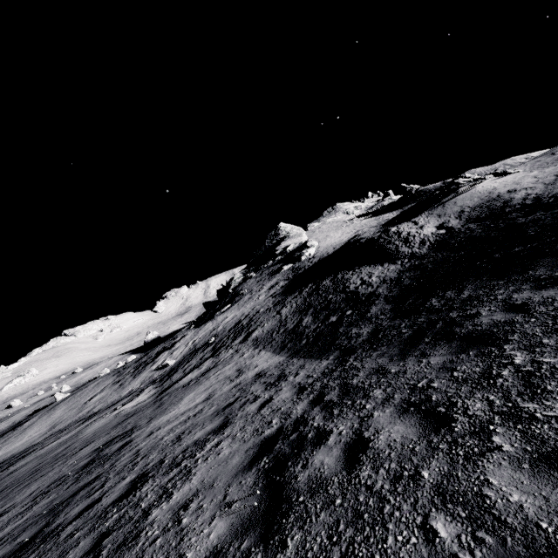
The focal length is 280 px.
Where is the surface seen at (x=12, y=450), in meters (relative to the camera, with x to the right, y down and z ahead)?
(-21.50, 13.83, 22.52)

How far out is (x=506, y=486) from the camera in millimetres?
2105

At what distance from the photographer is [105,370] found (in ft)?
158

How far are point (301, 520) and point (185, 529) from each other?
1.80 meters

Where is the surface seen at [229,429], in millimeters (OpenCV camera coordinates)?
(-1152, 3519, 6527)

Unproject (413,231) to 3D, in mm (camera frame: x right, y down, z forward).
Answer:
(9807, -3459, 20312)

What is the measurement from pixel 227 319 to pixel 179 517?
27.3 meters

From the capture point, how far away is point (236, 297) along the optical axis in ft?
147

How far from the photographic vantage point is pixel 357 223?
5888 centimetres

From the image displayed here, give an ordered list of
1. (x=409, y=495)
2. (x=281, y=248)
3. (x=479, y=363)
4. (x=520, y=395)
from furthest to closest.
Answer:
(x=281, y=248)
(x=479, y=363)
(x=520, y=395)
(x=409, y=495)

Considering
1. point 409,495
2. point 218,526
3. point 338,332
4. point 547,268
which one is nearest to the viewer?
point 409,495

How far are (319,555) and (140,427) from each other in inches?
425

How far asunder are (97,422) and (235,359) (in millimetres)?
9697

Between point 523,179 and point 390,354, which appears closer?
point 390,354

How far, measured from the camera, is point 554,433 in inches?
92.4

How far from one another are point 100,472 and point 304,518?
761 centimetres

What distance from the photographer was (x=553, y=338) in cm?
369

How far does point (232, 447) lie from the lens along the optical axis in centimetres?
544

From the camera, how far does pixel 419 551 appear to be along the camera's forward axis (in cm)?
196

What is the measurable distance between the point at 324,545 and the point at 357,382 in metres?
3.59

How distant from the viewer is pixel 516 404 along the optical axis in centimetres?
287

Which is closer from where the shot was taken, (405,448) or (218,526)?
(405,448)

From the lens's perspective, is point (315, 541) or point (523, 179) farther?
point (523, 179)
